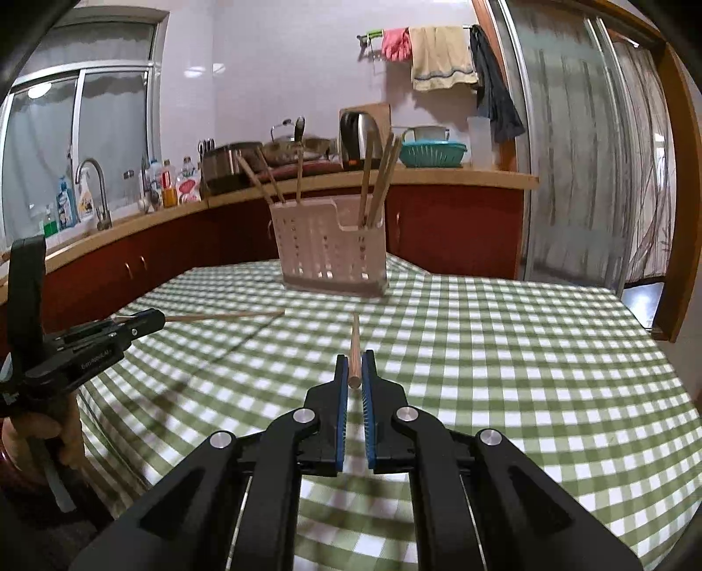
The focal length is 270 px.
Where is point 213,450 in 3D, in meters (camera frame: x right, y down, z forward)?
(-0.041, 0.045, 0.061)

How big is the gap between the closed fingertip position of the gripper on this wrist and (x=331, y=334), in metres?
0.19

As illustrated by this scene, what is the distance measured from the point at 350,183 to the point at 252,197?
36.4 centimetres

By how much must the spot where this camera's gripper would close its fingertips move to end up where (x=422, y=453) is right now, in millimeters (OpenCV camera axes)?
(18, 7, -66)

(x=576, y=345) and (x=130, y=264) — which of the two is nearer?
(x=576, y=345)

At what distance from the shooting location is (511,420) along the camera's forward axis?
0.568ft

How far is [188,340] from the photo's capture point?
32.5 centimetres

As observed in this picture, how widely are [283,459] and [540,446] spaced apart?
193 millimetres

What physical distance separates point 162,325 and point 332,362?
0.17m

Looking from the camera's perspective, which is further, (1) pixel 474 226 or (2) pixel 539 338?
(1) pixel 474 226

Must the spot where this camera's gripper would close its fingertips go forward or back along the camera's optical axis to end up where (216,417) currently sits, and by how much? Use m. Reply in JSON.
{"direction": "forward", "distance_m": 0.075}

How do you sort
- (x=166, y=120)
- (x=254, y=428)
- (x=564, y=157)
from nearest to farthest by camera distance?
(x=254, y=428), (x=564, y=157), (x=166, y=120)

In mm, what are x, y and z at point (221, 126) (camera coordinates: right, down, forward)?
(-878, -1127, 1368)

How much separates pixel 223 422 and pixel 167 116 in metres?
1.77

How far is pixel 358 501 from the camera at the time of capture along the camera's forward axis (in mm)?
135

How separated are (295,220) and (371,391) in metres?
0.35

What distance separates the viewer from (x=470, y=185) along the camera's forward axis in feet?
1.93

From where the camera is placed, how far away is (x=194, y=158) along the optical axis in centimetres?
116.5

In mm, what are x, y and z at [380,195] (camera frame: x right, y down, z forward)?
(33, -125, 317)

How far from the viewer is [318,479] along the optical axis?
15.3 centimetres

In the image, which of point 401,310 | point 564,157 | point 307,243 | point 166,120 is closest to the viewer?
point 401,310

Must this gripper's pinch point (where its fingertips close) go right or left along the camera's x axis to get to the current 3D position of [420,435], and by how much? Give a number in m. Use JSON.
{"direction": "right", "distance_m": 0.019}

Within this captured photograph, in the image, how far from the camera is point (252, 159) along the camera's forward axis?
1.04m

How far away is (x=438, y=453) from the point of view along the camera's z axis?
6.2 cm

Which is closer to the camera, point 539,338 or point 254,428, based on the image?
point 254,428

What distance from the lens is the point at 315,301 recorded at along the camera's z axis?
40.4 cm

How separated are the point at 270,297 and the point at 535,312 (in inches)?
16.11
